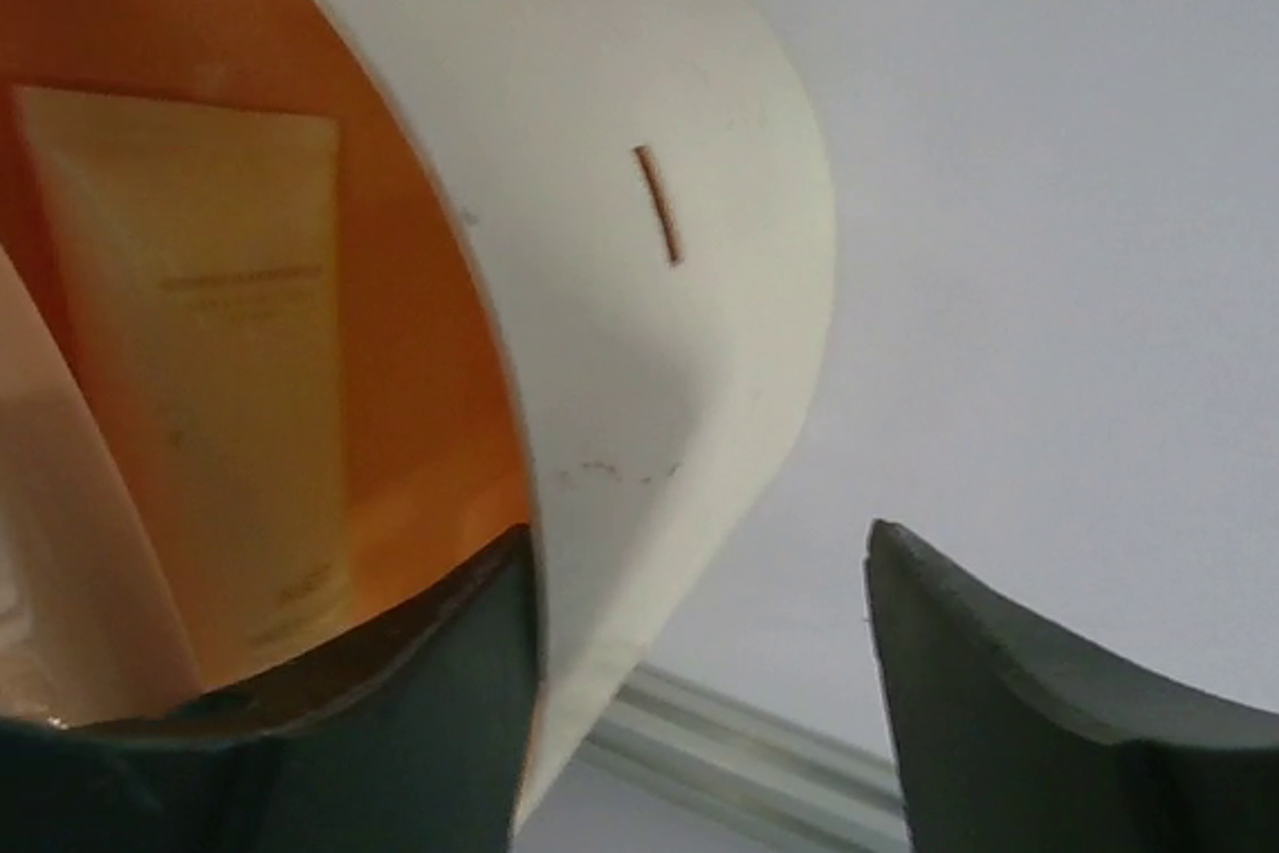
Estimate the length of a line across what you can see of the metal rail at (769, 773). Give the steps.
Physical size ≈ 4.4 cm
Edges: (742, 834), (792, 723)
Size in the image = √((792 - 742)² + (834 - 723)²) = 122 px
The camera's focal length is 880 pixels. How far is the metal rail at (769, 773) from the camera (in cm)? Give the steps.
Depth = focal length · physical size / size in the image = 880 · 4.4 / 122 = 31.7 cm
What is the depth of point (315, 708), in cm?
7.3
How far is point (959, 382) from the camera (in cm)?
25.2
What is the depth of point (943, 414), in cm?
25.8
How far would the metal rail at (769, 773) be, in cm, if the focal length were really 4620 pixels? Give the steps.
Depth = focal length · physical size / size in the image = 4620 · 4.4 / 122 = 166.6 cm
